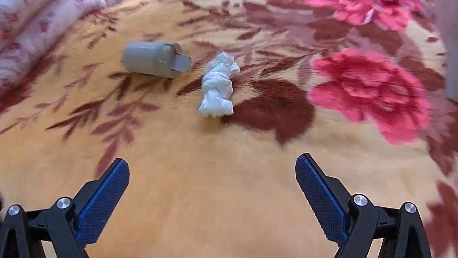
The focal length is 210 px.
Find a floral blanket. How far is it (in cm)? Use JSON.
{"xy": [340, 79], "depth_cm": 23.9}
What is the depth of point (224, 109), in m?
0.22
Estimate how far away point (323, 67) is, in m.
0.26
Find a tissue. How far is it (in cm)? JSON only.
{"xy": [217, 87], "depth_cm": 22.7}
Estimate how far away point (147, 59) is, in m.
0.26
